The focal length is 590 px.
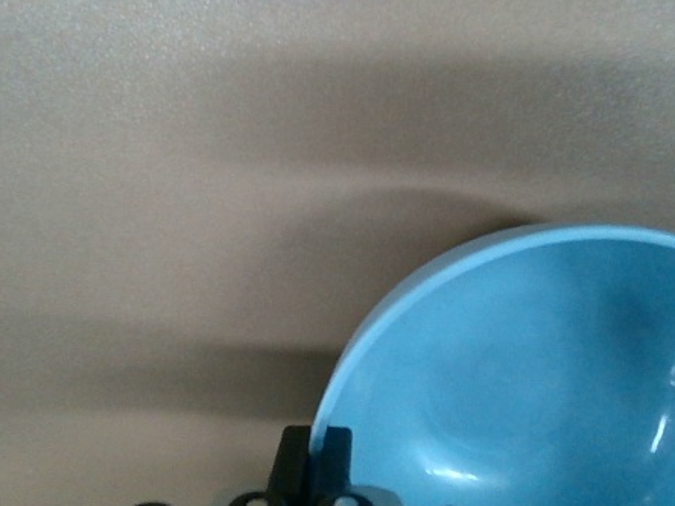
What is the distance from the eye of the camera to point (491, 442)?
19.8cm

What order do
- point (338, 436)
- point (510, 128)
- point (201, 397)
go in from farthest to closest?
point (201, 397) > point (510, 128) > point (338, 436)

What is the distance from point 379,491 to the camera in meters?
0.14

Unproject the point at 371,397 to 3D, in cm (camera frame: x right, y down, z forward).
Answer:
(1.1, 4.5, 18.3)

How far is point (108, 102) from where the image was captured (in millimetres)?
173

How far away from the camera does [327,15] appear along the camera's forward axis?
6.50 inches

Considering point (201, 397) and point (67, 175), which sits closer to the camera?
point (67, 175)

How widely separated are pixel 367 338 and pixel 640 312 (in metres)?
0.09

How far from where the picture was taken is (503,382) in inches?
7.58

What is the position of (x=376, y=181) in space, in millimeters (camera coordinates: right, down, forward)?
(12, -22, 179)

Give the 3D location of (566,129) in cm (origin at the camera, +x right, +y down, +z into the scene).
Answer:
(6.8, -3.7, 17.4)

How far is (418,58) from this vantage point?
16.8cm

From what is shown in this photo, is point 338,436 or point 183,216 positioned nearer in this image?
point 338,436

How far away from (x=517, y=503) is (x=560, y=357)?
0.171ft

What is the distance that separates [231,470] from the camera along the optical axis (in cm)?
21.2

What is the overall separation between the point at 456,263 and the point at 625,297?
0.07m

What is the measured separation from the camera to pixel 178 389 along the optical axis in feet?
0.66

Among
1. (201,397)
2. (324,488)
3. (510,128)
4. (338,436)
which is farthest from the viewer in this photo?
(201,397)

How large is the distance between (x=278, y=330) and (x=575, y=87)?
11.8cm

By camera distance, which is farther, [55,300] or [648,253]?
[55,300]

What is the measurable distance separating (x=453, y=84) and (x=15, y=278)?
0.15m

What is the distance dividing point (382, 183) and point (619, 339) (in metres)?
0.09

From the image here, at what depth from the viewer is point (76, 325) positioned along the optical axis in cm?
19.5
